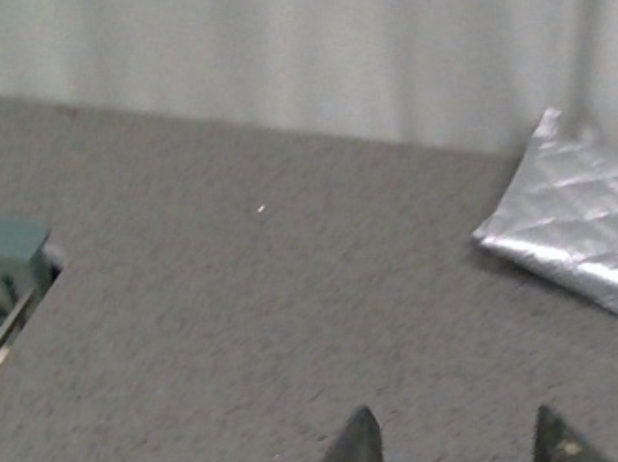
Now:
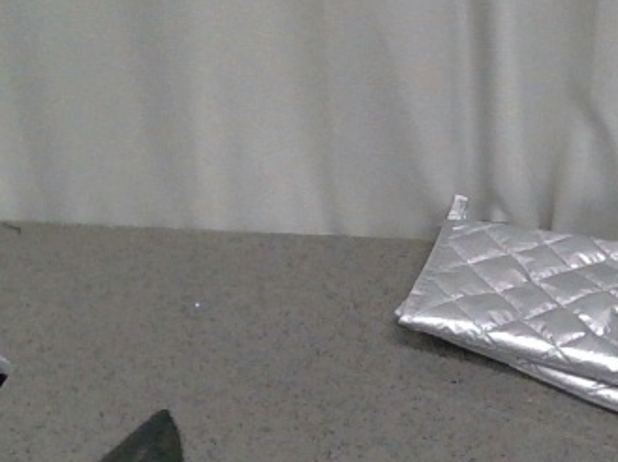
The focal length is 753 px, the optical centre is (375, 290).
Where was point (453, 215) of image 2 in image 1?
[541, 131]
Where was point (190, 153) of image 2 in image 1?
[261, 42]
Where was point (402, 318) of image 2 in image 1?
[485, 240]
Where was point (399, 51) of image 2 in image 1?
out of view
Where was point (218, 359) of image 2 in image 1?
[284, 269]
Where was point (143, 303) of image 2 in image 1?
[204, 202]
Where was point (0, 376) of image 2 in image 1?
[55, 269]
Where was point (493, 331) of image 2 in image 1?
[583, 263]
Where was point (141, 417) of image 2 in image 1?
[202, 325]
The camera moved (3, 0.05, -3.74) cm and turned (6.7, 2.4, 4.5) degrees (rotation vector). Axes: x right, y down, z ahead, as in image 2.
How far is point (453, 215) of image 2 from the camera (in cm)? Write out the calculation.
Same point in image 1: (541, 131)
Lens distortion: small
Corrected for the turn = (541, 131) rotated by (-6.7, -2.4, -4.5) degrees = (496, 211)
Disparity in x = 496 − 453 = 43 px
Pixels from centre = 496 − 375 = 121 px
Depth = (focal length × move right − pixels from centre × move ahead) / disparity = (753 × 3 − 121 × (-3.74)) / 43 = (2259 − (-452.54)) / 43 = 2711.54 / 43 = 63.1 cm
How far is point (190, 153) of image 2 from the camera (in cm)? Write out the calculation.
Same point in image 1: (261, 42)
Lens distortion: small
Corrected for the turn = (261, 42) rotated by (-6.7, -2.4, -4.5) degrees = (217, 145)
Disparity in x = 217 − 190 = 27 px
Pixels from centre = 217 − 375 = -158 px
Depth = (focal length × move right − pixels from centre × move ahead) / disparity = (753 × 3 − (-158) × (-3.74)) / 27 = (2259 − 590.92) / 27 = 1668.08 / 27 = 61.8 cm
